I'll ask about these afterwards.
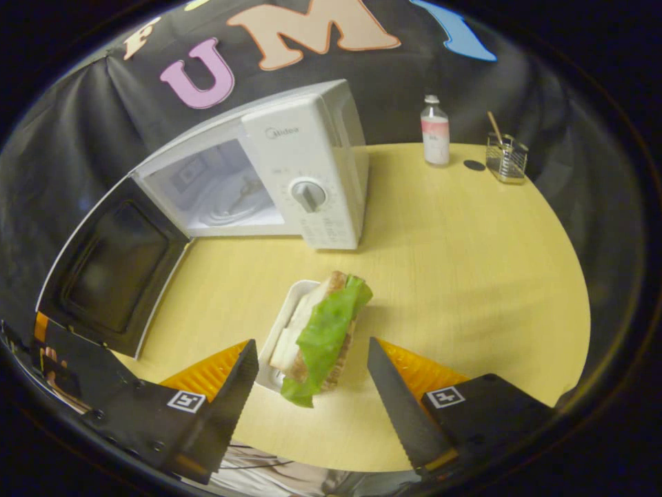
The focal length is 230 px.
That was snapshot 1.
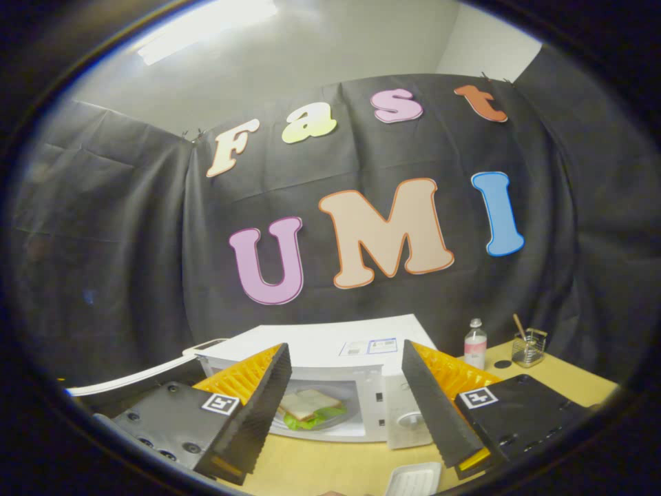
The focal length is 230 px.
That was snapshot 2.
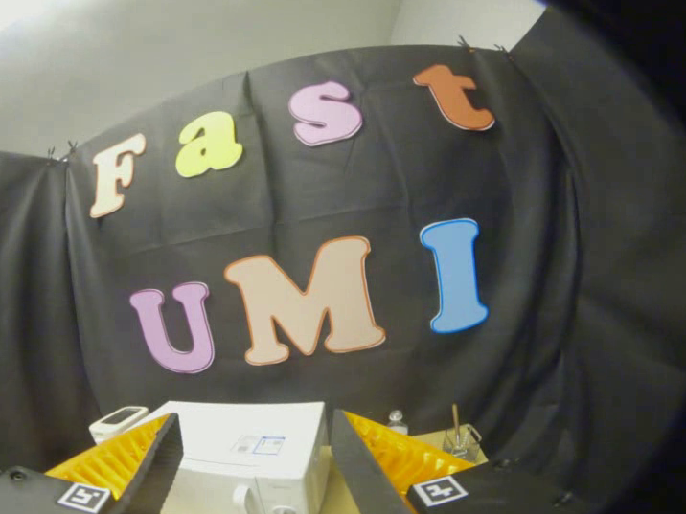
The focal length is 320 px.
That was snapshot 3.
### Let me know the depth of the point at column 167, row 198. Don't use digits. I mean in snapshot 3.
Seventy-eight centimetres

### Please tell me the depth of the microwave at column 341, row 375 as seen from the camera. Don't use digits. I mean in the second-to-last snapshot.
Twenty-four centimetres

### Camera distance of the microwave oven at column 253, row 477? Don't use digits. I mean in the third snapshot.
Thirty-three centimetres

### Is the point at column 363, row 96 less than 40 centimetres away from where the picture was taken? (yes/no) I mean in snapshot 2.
No

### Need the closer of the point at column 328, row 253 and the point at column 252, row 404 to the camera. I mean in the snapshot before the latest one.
The point at column 252, row 404

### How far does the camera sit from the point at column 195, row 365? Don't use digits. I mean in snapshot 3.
Seventy-five centimetres

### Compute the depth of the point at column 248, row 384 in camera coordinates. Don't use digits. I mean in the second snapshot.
Nine centimetres

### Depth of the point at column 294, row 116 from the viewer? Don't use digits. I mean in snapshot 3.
Seventy-eight centimetres

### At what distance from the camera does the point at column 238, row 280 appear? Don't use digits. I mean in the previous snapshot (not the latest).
Seventy-three centimetres

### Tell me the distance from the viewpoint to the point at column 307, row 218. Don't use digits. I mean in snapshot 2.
Sixty-eight centimetres

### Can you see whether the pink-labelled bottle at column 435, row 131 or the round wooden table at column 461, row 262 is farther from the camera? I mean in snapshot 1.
The pink-labelled bottle

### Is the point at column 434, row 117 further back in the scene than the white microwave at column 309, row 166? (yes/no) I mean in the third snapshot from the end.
Yes

